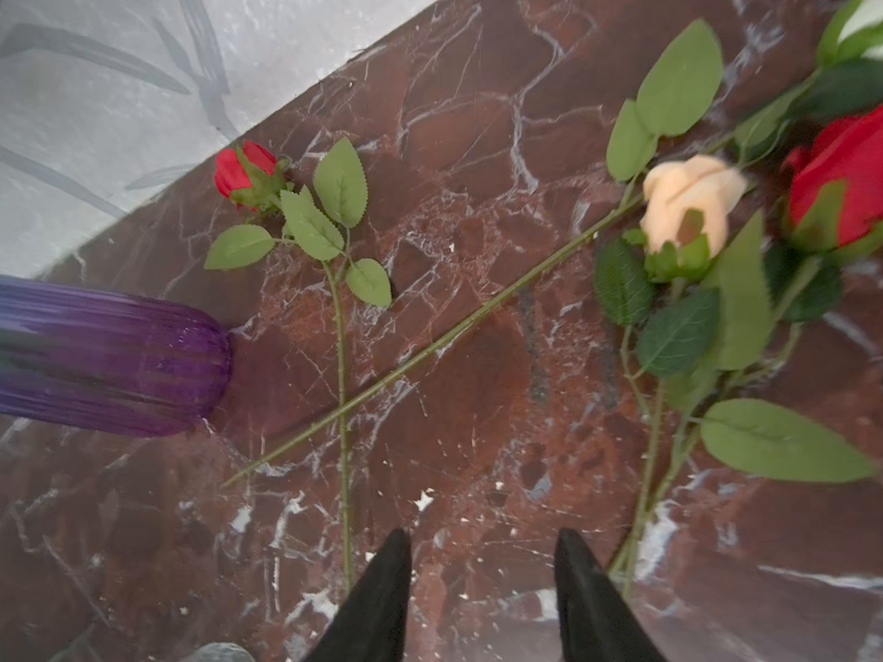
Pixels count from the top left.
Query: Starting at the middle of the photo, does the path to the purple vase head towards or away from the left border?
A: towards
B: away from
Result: A: towards
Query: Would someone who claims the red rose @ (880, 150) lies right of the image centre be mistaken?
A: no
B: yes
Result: A: no
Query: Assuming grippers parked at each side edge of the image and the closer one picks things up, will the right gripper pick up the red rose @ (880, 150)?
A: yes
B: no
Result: A: yes
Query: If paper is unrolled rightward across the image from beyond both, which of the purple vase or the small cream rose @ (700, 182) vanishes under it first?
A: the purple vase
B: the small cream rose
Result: A: the purple vase
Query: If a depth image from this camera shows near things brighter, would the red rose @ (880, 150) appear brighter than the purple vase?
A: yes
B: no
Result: A: yes
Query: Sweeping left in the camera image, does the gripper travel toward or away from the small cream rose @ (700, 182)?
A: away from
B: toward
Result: A: away from
